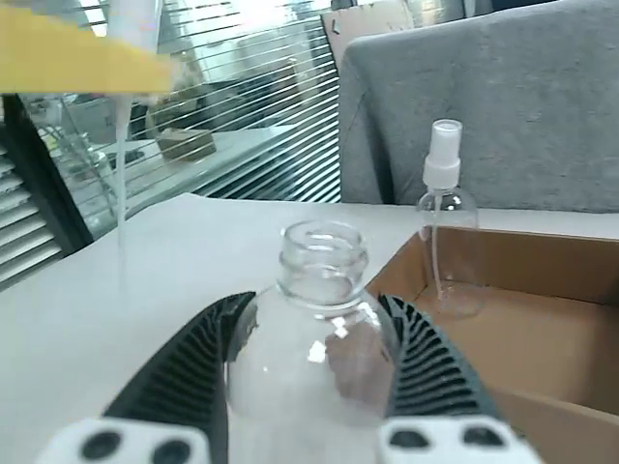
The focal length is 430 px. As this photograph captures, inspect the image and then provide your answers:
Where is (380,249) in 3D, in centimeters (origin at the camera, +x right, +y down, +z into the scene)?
(6.3, 1.8, 43.5)

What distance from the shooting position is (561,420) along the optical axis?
18.5 cm

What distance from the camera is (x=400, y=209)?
1.663 ft

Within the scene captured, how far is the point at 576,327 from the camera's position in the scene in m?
0.29

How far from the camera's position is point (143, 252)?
1.904 ft

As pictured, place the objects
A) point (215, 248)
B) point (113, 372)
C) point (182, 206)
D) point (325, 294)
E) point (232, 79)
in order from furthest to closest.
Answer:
1. point (232, 79)
2. point (182, 206)
3. point (215, 248)
4. point (113, 372)
5. point (325, 294)

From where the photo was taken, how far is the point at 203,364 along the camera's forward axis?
97 millimetres

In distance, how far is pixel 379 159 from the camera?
585 mm

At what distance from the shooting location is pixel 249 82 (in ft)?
3.50

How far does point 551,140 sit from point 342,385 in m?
0.40

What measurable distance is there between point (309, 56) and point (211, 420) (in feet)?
4.21

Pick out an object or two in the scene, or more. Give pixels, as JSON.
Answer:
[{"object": "clear open-necked bottle", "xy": [314, 371]}]

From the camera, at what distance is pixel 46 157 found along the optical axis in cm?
66.4

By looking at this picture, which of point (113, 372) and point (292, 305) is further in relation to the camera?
point (113, 372)

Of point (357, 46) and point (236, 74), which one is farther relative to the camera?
point (236, 74)

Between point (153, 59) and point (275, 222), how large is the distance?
405mm

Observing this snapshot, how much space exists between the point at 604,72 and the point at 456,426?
1.327 ft

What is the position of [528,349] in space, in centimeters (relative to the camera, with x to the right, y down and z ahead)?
(13.5, 7.5, 28.1)
